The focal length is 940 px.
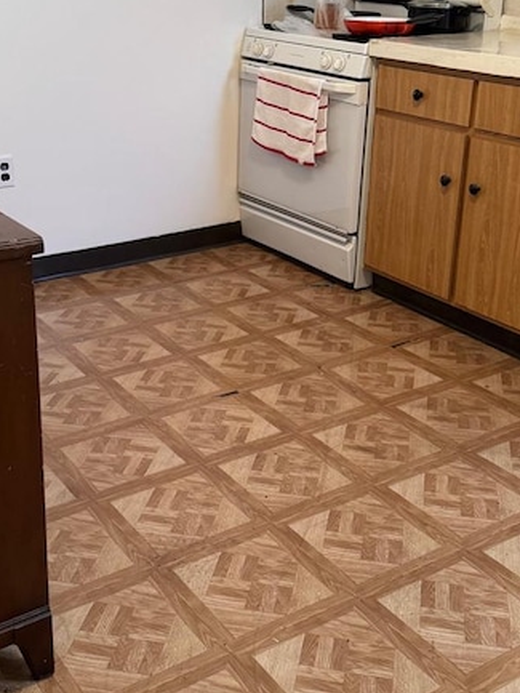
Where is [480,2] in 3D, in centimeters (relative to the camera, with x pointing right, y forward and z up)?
(82, 342, 127)

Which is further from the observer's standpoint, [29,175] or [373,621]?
[29,175]

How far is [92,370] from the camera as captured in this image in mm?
2815

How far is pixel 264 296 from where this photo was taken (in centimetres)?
343

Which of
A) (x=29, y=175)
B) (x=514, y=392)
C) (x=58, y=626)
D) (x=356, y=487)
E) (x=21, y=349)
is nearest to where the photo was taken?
(x=21, y=349)

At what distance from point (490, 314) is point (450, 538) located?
107 cm

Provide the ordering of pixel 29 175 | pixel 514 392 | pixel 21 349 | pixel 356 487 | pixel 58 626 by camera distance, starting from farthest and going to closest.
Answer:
pixel 29 175
pixel 514 392
pixel 356 487
pixel 58 626
pixel 21 349

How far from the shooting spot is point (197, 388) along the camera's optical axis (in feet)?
8.95

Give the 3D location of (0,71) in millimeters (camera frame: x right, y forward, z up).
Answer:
(-901, 3192, 957)

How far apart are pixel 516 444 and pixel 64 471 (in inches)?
45.7

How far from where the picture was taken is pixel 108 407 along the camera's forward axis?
260 centimetres

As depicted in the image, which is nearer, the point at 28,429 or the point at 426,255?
the point at 28,429

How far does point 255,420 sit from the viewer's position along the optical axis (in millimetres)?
2566

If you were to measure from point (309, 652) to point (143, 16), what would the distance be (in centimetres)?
251

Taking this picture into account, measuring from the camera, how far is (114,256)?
3.69 meters

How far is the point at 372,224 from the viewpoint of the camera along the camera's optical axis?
3355 mm

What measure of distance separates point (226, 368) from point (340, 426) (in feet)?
1.52

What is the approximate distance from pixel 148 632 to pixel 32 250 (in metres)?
0.80

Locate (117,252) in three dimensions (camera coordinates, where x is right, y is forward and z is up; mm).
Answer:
(-565, 3689, 376)

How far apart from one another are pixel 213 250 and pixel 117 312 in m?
0.80

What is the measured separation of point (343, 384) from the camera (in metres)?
2.78

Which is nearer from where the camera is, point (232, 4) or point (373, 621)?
point (373, 621)

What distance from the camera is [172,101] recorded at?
143 inches
